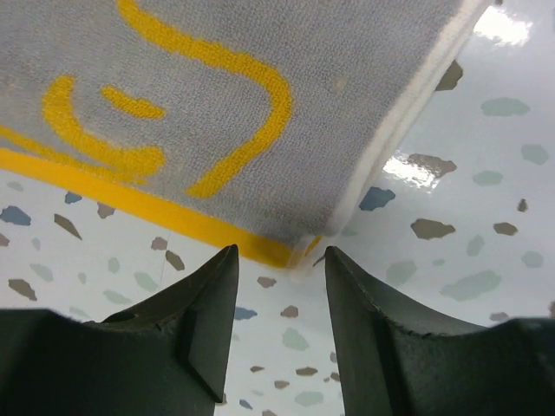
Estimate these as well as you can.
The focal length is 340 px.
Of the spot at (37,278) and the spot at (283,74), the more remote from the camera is the spot at (37,278).
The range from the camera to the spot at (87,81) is 135 millimetres.
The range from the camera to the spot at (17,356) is 32 millimetres.
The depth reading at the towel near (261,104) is 132 millimetres.
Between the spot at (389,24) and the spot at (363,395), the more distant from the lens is the spot at (389,24).
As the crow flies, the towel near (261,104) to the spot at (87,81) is 71 millimetres.
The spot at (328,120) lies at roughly 133 millimetres from the camera.
